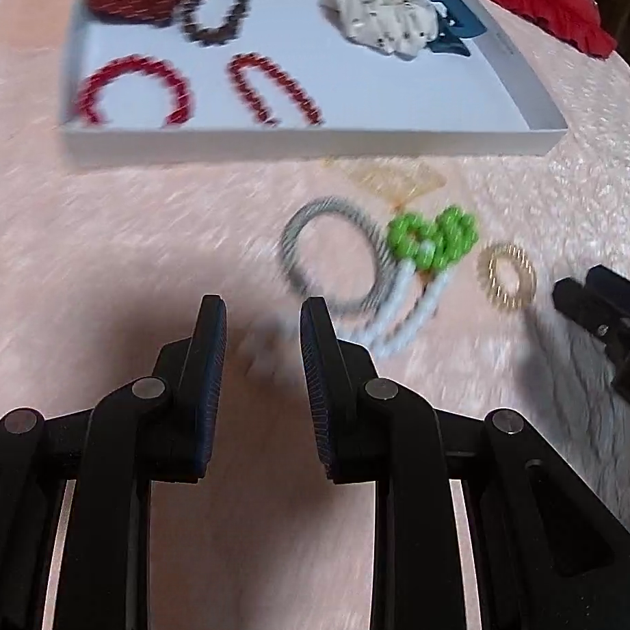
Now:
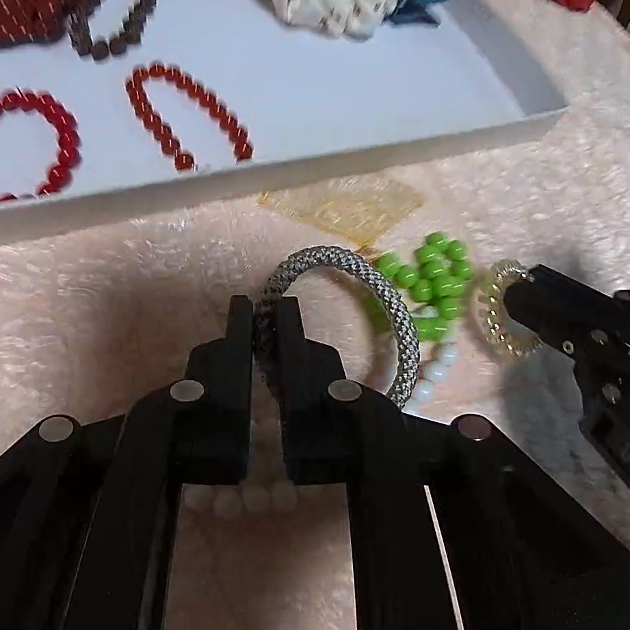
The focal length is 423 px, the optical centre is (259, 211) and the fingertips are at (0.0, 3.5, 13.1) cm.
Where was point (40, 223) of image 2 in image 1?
[164, 147]
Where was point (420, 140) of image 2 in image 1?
[447, 132]
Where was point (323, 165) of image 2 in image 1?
[375, 141]
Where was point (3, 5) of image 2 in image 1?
out of view
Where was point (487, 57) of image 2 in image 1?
[506, 84]
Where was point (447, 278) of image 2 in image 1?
[458, 238]
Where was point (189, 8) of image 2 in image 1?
[275, 16]
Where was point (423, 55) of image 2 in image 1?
[454, 76]
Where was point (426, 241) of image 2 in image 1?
[445, 211]
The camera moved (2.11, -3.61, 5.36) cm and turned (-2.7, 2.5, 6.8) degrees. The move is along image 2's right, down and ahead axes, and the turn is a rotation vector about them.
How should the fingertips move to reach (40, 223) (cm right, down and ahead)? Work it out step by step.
Match in image 1: (164, 147)
Lens distortion: too large to triangulate
Estimated depth ≈ 13.7 cm
Right of the camera ≈ -7.9 cm
Down from the camera ≈ 0.4 cm
Offset = (right, down, depth) - fingertips = (-7.9, 0.4, 13.7) - (0.0, 3.5, 13.1) = (-7.9, -3.1, 0.6) cm
Is that point where the fingertips would close? no
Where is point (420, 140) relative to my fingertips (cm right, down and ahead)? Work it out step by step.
Match in image 1: (447, 132)
Lens distortion: too large to triangulate
Estimated depth ≈ 16.3 cm
Right of the camera ≈ 6.6 cm
Down from the camera ≈ -2.9 cm
Offset = (right, down, depth) - fingertips = (6.6, -2.9, 16.3) - (0.0, 3.5, 13.1) = (6.6, -6.4, 3.2) cm
Is that point where the fingertips would close? no
